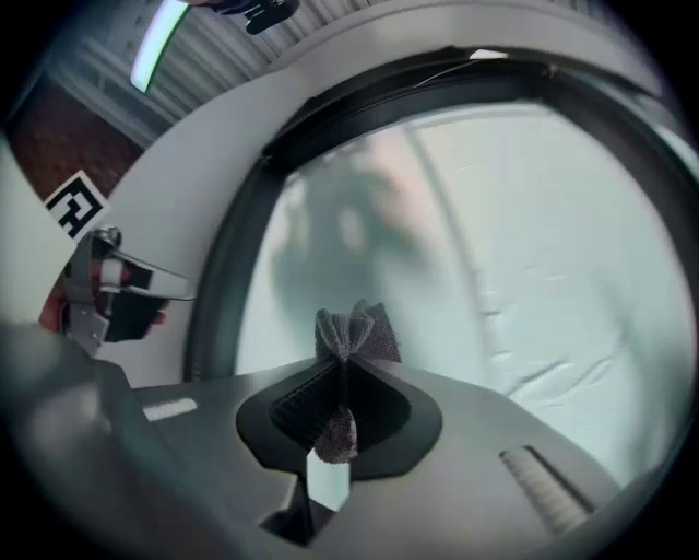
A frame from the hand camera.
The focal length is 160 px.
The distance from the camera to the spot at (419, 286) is 17.3 cm.
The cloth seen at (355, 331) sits 11.1 cm from the camera.
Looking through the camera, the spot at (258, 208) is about 39.4 cm away.
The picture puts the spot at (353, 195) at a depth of 28.4 cm.
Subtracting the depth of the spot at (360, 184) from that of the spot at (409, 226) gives -8.0 cm.
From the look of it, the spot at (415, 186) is 22.6 cm from the camera.
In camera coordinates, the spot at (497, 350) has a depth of 11.3 cm.
